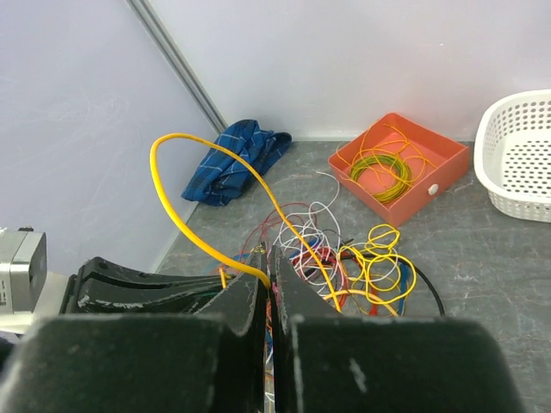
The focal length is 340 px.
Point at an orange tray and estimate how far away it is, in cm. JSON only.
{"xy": [452, 151], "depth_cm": 63.0}
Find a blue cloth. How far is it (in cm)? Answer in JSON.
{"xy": [220, 178], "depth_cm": 81.1}
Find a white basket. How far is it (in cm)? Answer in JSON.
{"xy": [513, 135], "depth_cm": 62.1}
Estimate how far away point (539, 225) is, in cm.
52.4
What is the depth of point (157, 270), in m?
0.813
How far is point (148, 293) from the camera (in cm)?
26.0
